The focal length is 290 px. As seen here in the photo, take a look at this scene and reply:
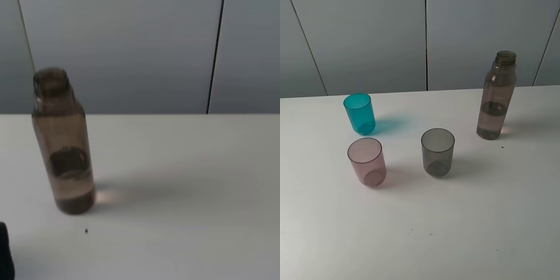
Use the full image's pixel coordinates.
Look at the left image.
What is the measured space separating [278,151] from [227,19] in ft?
0.957

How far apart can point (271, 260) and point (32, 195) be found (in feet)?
1.214

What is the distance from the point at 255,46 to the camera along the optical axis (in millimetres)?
648

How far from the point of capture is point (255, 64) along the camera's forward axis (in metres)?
0.675

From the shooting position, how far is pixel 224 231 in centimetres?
44.1

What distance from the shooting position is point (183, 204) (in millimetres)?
473

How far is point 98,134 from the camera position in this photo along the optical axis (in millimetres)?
591

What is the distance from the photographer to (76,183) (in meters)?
0.426

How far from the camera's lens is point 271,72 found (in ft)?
2.247

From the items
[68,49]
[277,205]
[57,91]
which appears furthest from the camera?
[68,49]

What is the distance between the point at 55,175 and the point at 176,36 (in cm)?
42.1

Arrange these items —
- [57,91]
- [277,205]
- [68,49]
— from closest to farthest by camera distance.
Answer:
1. [57,91]
2. [277,205]
3. [68,49]

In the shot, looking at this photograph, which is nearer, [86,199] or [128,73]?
[86,199]

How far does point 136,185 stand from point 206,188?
118mm

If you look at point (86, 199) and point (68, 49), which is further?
point (68, 49)

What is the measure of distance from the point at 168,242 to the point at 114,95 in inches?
16.67

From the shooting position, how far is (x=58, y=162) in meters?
0.392

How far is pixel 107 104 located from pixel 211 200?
0.403 metres

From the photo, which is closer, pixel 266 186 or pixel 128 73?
pixel 266 186

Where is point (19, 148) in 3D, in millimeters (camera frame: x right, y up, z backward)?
(-231, -17, -561)

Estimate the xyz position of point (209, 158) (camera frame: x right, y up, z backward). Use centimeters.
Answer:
(12.9, -3.4, -54.4)

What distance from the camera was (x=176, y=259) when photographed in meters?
0.410

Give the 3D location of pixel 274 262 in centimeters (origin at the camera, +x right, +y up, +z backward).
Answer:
(18.1, -16.5, -40.7)
